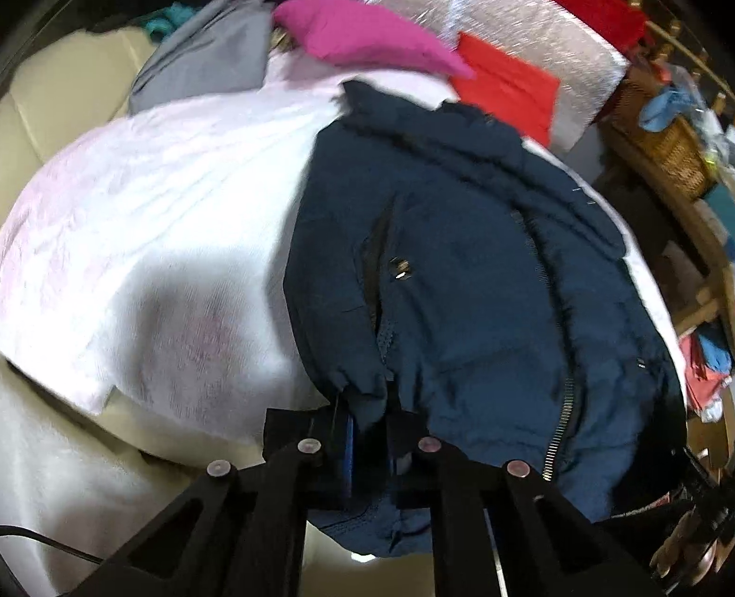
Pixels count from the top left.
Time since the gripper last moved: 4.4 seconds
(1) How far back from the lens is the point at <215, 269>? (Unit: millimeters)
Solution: approximately 175 mm
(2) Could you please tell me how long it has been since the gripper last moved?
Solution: 4.4 seconds
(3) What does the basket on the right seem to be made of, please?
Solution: It seems to be made of woven wicker.
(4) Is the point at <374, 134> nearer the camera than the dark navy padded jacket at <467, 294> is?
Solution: no
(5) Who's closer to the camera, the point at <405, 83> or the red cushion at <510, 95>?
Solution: the point at <405, 83>
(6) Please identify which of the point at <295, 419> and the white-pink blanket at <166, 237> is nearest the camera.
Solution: the point at <295, 419>
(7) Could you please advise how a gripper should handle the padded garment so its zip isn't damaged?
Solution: Grip the fabric gently, avoiding the zip.
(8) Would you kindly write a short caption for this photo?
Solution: A robot gripper reaches toward a dark navy jacket laid out on a pale cover.
